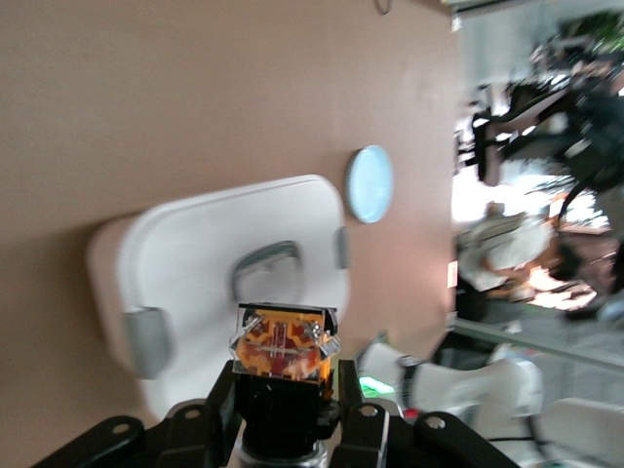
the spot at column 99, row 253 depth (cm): 40.9
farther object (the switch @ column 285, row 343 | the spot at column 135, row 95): spot at column 135, row 95
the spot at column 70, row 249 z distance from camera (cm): 43.2
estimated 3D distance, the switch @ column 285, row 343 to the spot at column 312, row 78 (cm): 68.5
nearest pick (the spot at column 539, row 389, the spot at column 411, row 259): spot at column 539, row 389
